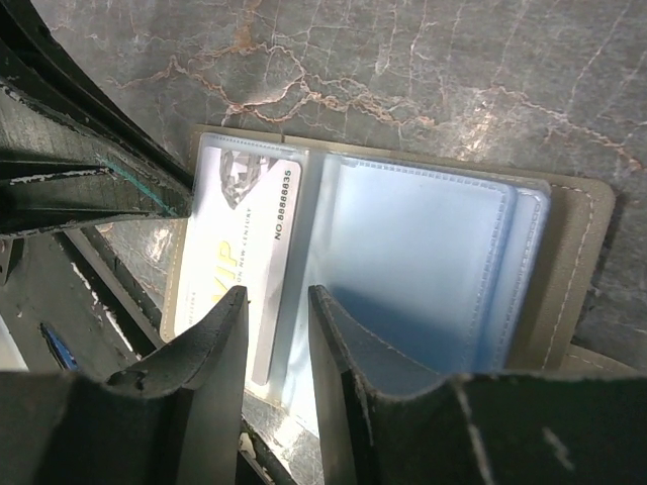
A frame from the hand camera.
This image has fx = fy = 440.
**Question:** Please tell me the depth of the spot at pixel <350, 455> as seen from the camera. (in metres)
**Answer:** 0.061 metres

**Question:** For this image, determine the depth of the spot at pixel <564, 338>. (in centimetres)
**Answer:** 11.8 centimetres

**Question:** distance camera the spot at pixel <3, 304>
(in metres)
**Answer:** 0.332 metres

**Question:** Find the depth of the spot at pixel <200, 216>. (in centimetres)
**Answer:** 18.3 centimetres

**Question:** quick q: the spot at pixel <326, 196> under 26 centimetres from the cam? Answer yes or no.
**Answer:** yes

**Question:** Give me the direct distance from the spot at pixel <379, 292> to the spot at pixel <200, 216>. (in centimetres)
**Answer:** 8.8 centimetres

